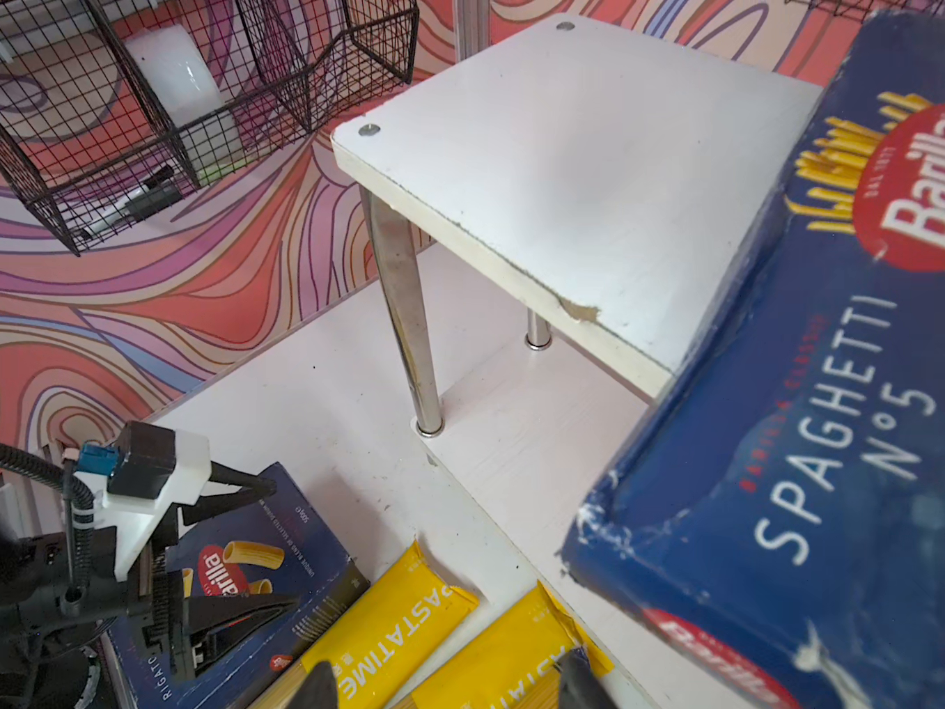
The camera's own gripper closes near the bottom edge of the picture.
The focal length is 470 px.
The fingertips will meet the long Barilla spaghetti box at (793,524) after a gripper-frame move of 7 centimeters to the right, 3 centimeters up and 1 centimeter forward.
